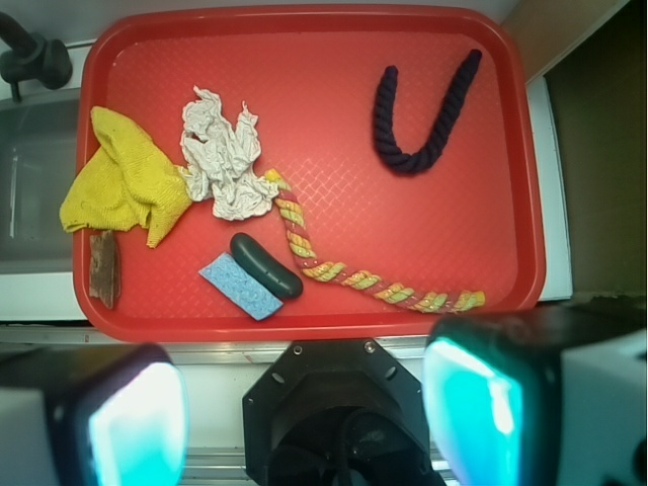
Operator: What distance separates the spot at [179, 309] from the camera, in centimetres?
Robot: 28.9 cm
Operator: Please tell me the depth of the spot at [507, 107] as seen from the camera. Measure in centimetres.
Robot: 30.8 cm
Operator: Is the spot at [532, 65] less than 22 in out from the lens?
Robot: Yep
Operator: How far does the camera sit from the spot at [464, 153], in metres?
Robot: 0.307 m
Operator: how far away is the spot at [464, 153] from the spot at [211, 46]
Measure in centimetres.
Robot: 25.9 cm
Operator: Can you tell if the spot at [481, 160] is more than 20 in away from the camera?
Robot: Nope
